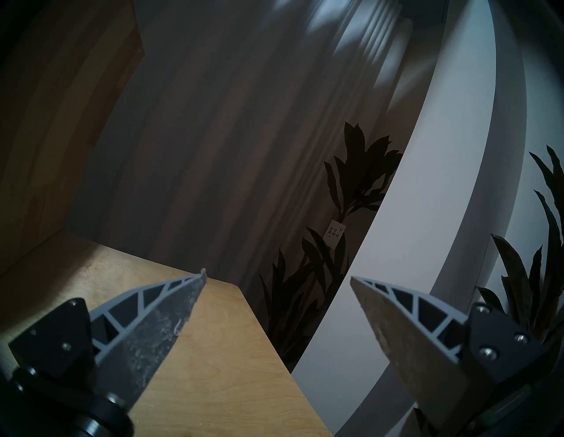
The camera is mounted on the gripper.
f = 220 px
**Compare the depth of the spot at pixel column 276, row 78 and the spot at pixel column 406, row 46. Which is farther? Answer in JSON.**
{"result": "spot at pixel column 406, row 46"}

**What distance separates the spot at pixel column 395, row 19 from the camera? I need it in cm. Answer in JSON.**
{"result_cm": 126.1}

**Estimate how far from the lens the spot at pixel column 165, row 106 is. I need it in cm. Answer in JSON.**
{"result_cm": 83.5}

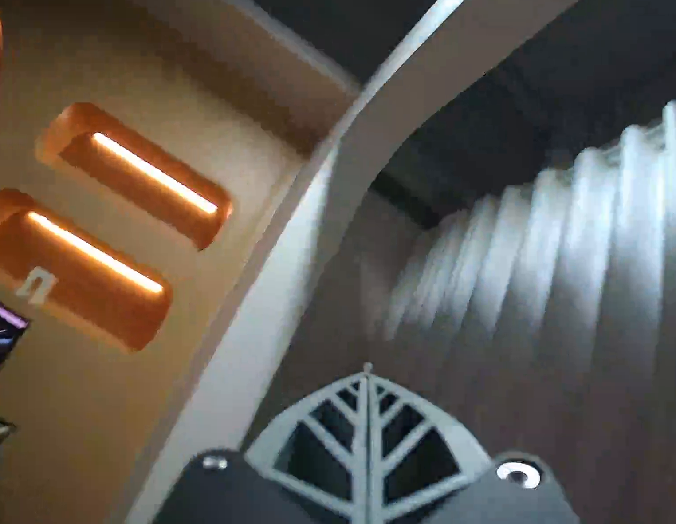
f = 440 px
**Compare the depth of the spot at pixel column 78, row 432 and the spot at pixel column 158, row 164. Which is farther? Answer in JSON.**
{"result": "spot at pixel column 158, row 164"}

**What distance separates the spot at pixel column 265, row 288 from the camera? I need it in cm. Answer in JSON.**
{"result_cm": 147.1}

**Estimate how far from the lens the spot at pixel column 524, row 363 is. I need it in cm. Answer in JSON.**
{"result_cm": 139.5}

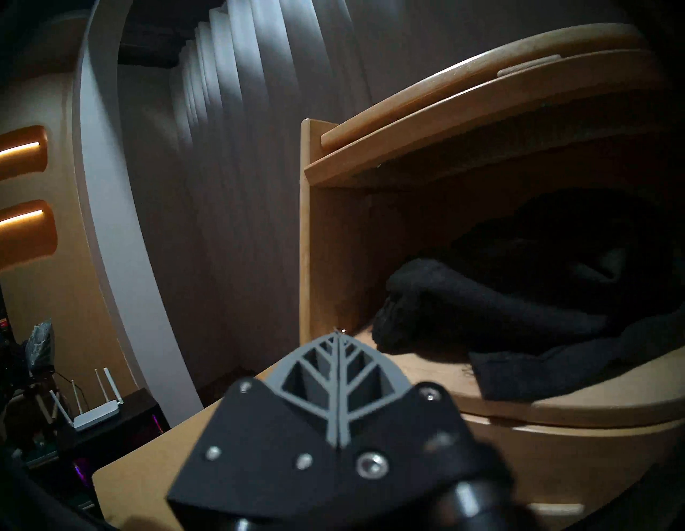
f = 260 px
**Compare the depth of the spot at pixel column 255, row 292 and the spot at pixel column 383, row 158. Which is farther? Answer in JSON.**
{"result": "spot at pixel column 255, row 292"}

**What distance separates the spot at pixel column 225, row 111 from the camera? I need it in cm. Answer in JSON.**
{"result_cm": 157.9}

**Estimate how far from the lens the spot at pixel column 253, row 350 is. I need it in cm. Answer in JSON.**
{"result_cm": 210.0}

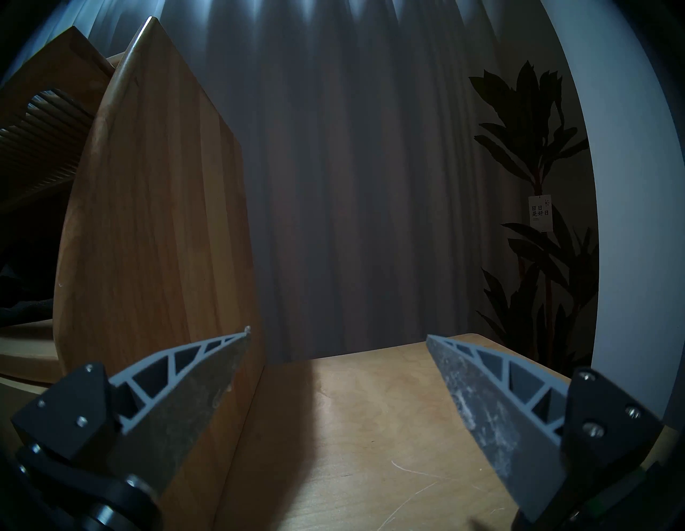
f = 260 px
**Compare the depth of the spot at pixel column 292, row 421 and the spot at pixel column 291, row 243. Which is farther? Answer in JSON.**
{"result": "spot at pixel column 291, row 243"}

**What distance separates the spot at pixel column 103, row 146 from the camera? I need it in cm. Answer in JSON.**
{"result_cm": 10.9}

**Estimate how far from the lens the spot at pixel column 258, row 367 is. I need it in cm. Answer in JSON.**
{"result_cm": 40.5}

